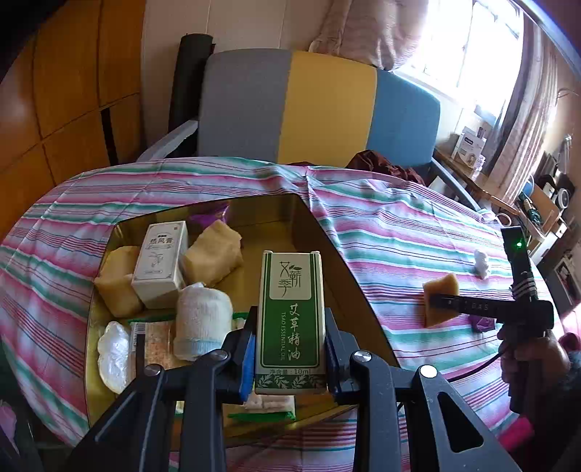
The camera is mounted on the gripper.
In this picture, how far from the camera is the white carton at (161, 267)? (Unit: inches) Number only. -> 8.0
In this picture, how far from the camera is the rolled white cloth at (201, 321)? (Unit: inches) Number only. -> 6.9
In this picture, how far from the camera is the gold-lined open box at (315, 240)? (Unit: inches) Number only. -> 11.3
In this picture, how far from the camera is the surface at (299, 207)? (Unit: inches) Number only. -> 12.3
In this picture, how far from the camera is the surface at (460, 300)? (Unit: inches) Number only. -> 7.4
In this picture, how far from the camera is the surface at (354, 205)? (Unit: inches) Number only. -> 16.2
